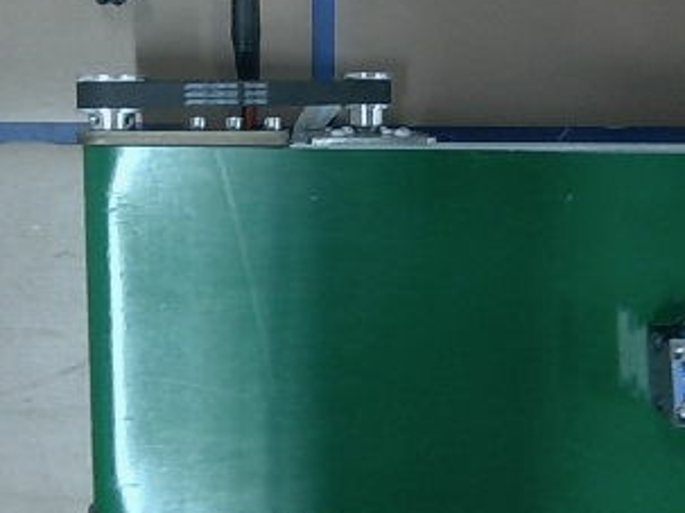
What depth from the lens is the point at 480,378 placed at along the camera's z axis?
41.1 cm

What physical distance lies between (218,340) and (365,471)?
77 millimetres

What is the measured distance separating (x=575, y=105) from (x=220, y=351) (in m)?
0.19

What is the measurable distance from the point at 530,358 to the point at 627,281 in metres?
0.05

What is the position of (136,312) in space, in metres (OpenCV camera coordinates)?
(-0.079, 0.022, 0.401)

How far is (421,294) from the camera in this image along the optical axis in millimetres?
405

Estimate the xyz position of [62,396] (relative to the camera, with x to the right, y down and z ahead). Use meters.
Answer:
(-0.130, 0.065, 0.481)

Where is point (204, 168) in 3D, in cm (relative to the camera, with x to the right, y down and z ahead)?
(-5.2, -3.3, 39.2)

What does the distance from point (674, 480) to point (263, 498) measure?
160mm

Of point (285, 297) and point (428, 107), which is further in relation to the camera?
point (428, 107)

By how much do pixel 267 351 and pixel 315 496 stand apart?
0.06m

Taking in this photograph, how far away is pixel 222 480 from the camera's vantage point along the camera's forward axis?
1.360 ft

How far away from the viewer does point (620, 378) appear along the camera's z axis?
414 mm

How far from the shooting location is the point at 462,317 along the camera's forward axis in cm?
40.7

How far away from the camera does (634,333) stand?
41.1cm

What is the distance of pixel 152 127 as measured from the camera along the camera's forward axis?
1.297ft

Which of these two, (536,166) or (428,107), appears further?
(428,107)

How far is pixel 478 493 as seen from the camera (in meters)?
0.42

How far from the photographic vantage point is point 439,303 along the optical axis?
0.41m

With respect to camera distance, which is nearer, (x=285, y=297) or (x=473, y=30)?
(x=285, y=297)

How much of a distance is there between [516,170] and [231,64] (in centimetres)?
13.8
